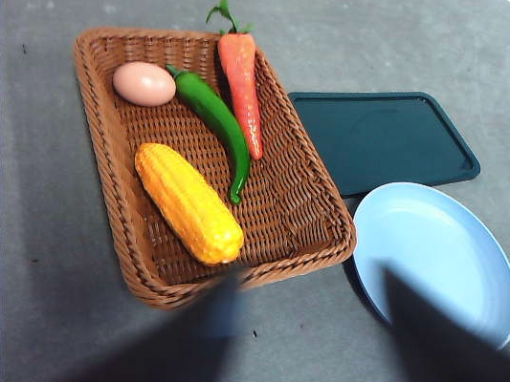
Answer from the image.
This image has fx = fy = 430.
1. When passing the carrot over to the egg @ [145, 85], does the object travel rightward in the photo?
no
2. If the carrot were pushed sideways until it fit snugly against the egg @ [145, 85], which way would it travel in the photo, left or right?
left
